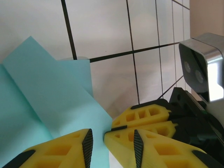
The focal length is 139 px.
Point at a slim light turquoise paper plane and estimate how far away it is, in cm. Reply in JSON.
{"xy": [42, 91], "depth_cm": 10.1}
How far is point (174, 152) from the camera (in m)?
0.068
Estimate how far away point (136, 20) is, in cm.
20.2
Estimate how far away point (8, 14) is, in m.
0.085
